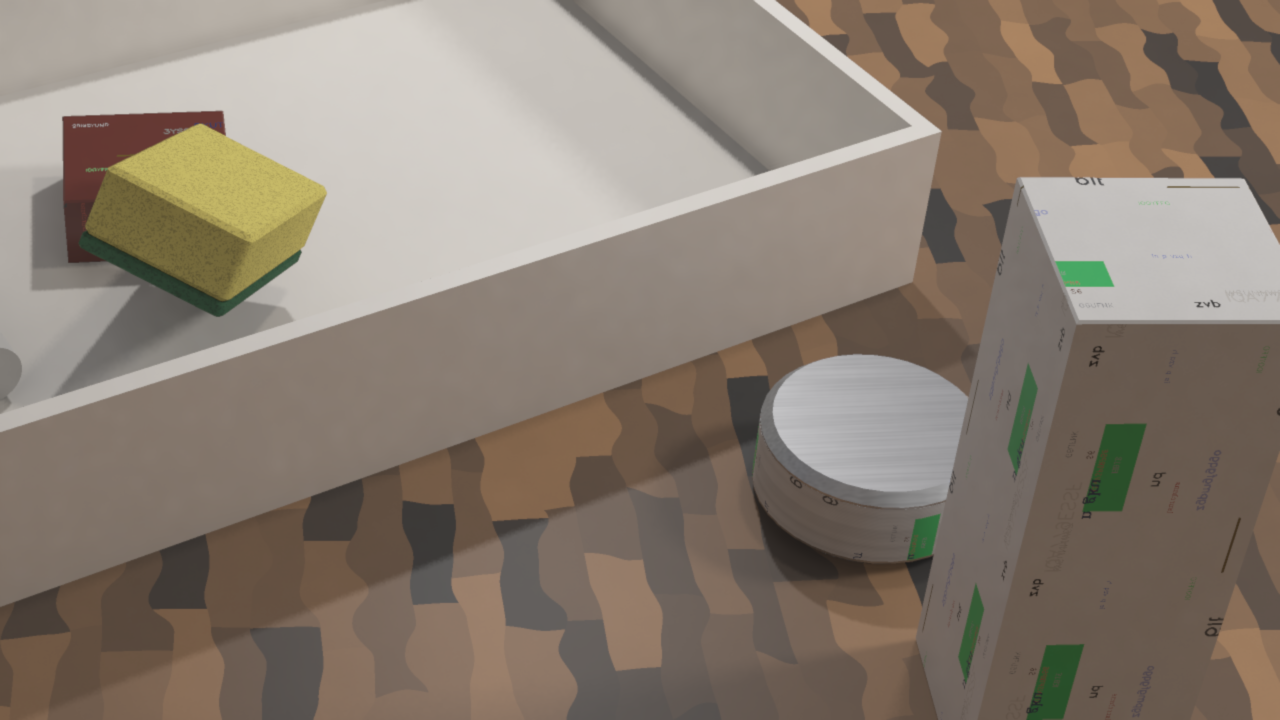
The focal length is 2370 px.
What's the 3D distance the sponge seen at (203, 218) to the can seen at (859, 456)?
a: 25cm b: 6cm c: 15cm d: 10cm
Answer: a
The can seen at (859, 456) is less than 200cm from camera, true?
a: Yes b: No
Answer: a
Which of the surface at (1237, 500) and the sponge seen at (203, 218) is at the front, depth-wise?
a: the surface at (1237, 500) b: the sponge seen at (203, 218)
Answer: a
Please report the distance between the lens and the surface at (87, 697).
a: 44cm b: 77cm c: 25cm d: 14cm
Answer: b
